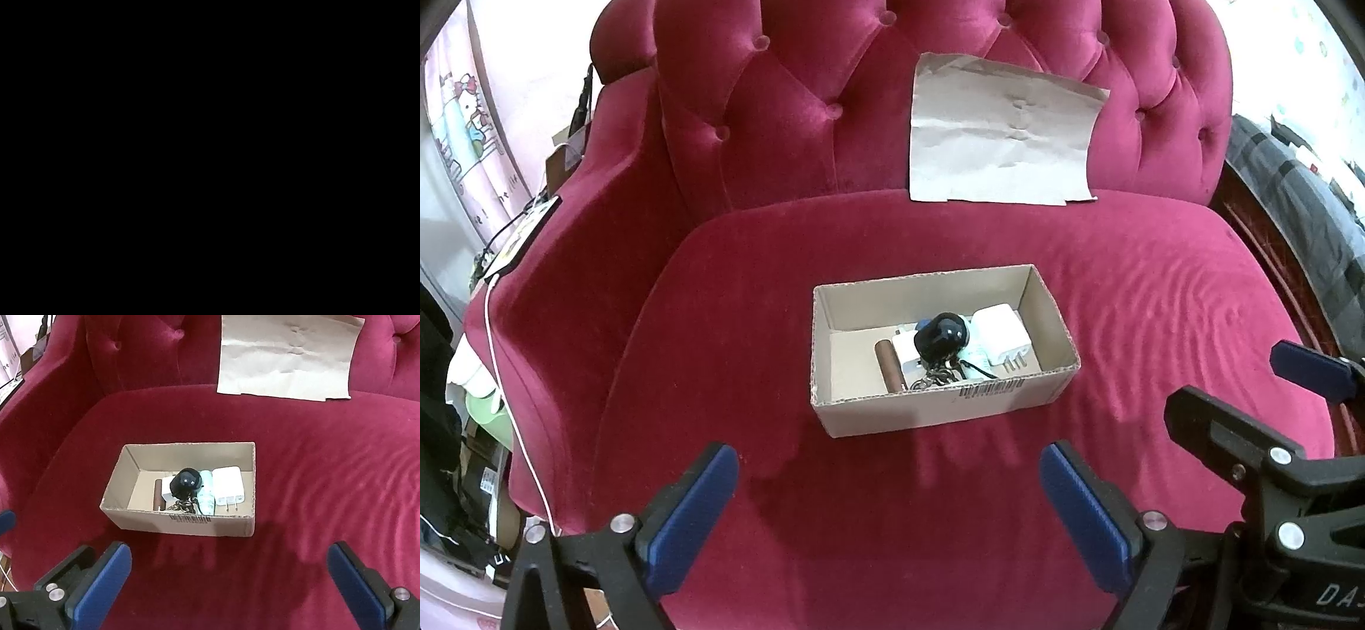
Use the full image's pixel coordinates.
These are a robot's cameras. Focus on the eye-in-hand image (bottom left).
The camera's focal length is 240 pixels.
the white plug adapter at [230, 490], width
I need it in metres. 0.044 metres
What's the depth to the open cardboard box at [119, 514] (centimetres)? 30.1 centimetres
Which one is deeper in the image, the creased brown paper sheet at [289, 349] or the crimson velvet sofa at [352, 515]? the creased brown paper sheet
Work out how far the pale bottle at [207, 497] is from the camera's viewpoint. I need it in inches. 13.6 inches
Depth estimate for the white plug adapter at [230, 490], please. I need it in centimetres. 33.9 centimetres
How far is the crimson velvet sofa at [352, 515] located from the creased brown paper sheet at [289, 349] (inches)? 15.0 inches
